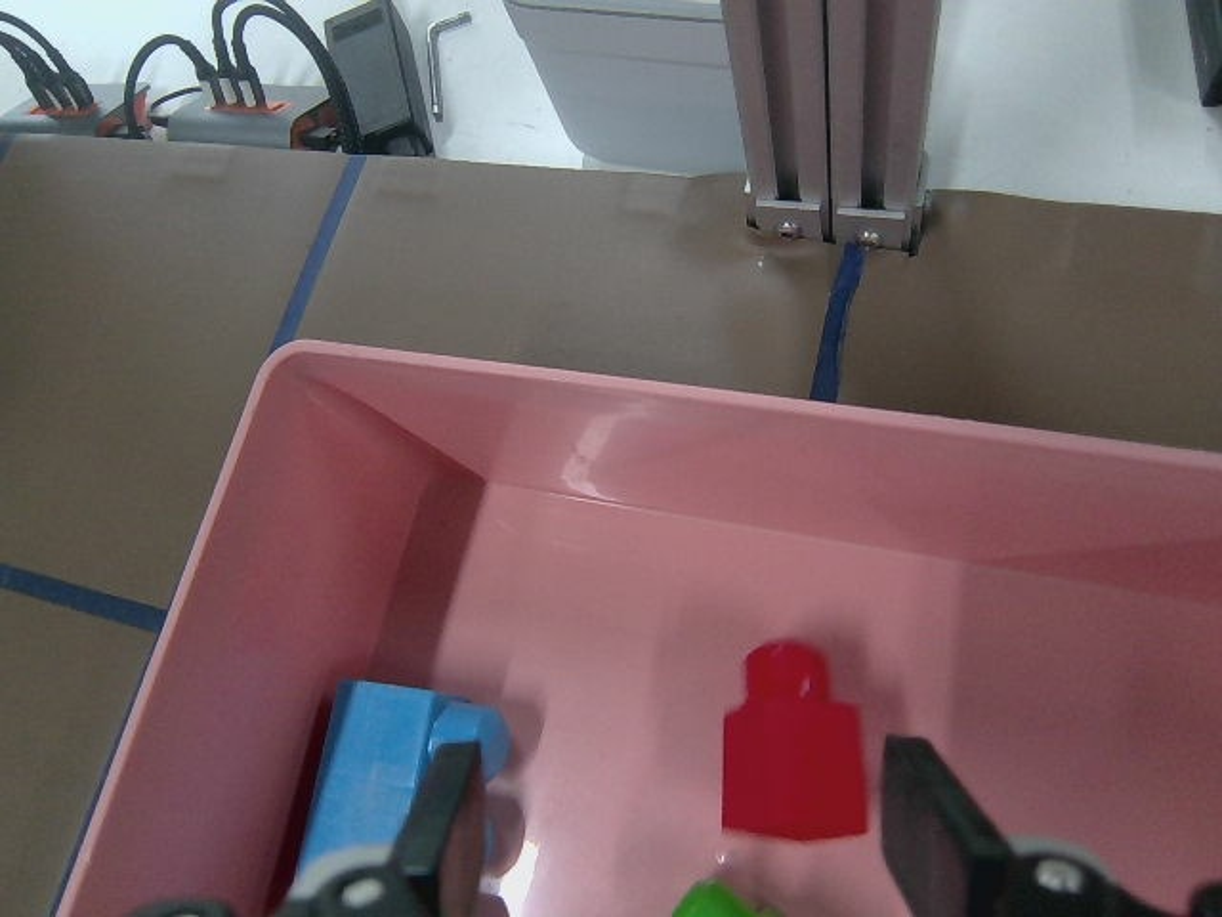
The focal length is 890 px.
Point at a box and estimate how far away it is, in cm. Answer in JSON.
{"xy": [566, 549], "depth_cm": 34.1}
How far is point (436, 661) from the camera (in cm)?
33.9
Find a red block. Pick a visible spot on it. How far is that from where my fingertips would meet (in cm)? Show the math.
Where the fingertips would meet: pixel (680, 778), depth: about 16.0 cm
Red block: pixel (791, 730), depth: about 28.4 cm
Forward = object depth - fingertip depth = 28.4 - 16.0 = 12.4 cm
Right of the fingertips: about 4.5 cm
Down from the fingertips: about 2.9 cm
Straight-line distance = sqrt(forward^2 + right^2 + down^2) = sqrt(12.4^2 + 4.5^2 + 2.9^2) = 13.5 cm
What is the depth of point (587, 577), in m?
0.34
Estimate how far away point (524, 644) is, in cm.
33.3
